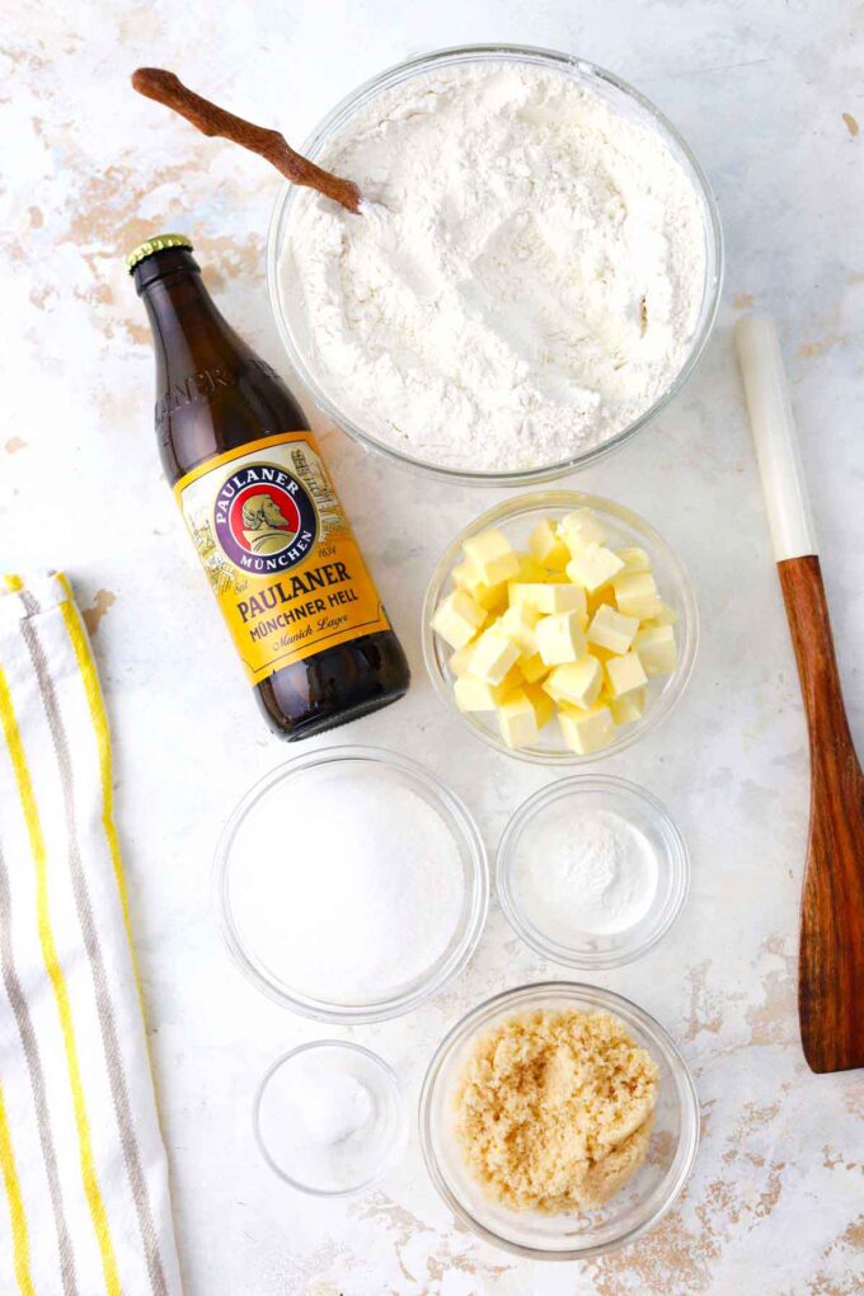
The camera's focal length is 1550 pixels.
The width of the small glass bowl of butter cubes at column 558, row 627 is 11.7 centimeters.
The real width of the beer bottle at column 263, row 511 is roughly 6.3 centimeters.
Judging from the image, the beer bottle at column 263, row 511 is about 22.0 centimeters long.
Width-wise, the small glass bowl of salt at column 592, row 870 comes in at 8.7 centimeters.
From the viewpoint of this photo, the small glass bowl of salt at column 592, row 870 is 69.3 centimeters away.
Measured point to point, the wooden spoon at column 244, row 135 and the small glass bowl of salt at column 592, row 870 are 34.5 centimeters apart.
